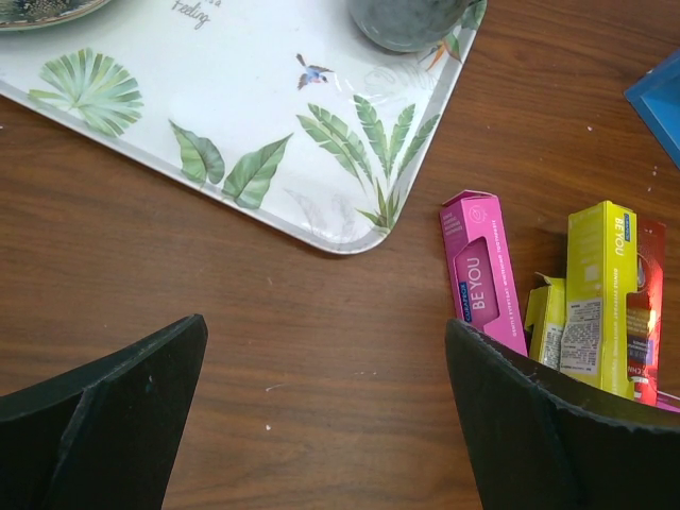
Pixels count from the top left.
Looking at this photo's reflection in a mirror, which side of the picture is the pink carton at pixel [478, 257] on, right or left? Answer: Left
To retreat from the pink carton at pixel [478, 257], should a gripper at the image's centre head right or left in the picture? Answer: Left
